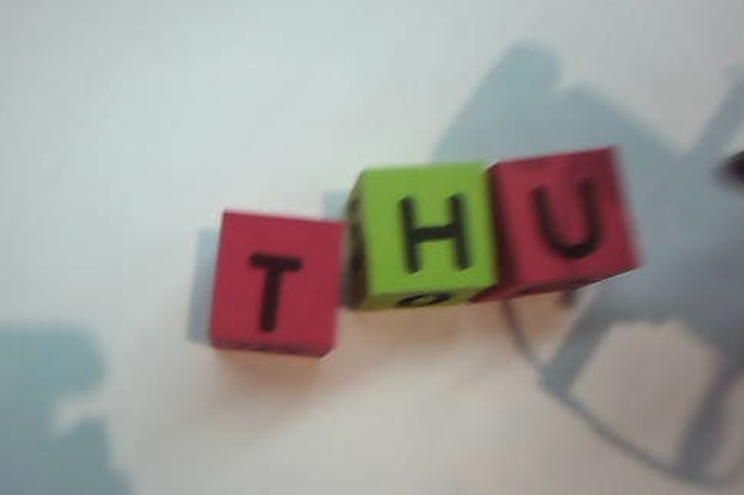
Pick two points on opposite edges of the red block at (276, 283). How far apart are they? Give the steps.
Actual size: about 4.8 cm
Edges: (215, 278), (337, 289)
Apparent size = sqrt((337 - 215)^2 + (289 - 278)^2) = 122 px
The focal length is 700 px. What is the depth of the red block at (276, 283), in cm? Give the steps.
Depth = focal length * actual size / apparent size = 700 * 4.8 / 122 = 27.5 cm
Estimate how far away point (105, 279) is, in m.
0.322
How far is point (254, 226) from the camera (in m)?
0.278
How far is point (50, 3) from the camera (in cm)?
34.6
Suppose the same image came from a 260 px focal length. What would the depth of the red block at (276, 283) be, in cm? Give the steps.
Depth = focal length * actual size / apparent size = 260 * 4.8 / 122 = 10.2 cm
